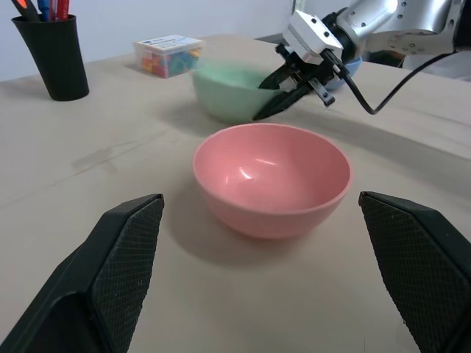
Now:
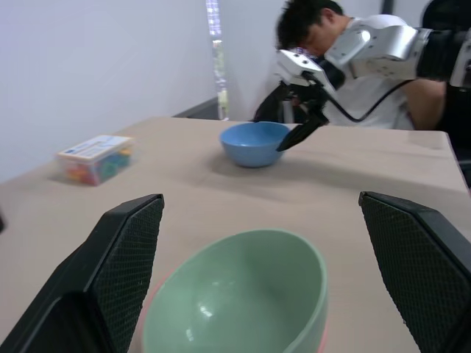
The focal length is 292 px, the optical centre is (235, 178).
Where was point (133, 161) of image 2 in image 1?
[200, 64]
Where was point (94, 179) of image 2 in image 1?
[164, 71]
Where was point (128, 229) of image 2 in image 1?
on the gripper
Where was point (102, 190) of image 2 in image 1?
[170, 81]
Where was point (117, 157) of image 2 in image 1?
[187, 56]
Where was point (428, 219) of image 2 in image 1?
on the gripper
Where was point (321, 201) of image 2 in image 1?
[374, 124]
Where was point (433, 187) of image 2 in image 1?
out of view
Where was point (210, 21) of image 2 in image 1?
out of view
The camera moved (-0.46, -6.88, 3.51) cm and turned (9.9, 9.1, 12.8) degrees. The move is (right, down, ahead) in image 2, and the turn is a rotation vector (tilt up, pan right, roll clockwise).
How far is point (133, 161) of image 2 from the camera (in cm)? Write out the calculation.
In image 1: (200, 64)
Lens distortion: small
With the camera's turn undone = (200, 64) rotated by (-9.9, -9.1, -12.8) degrees = (136, 131)
Shift in y = 131 − 161 = -30 px
Pixels from centre = 131 − 178 = -47 px
Depth = (focal length × move down − pixels from centre × move ahead) / shift = (292 × (-6.88) − (-47) × 3.51) / (-30) = (-2008.96 − (-164.97)) / (-30) = -1843.99 / (-30) = 61.5 cm
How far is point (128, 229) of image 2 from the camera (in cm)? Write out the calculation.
In image 1: it moves with the camera, so can't triangulate
Estimated depth ≈ 7.2 cm
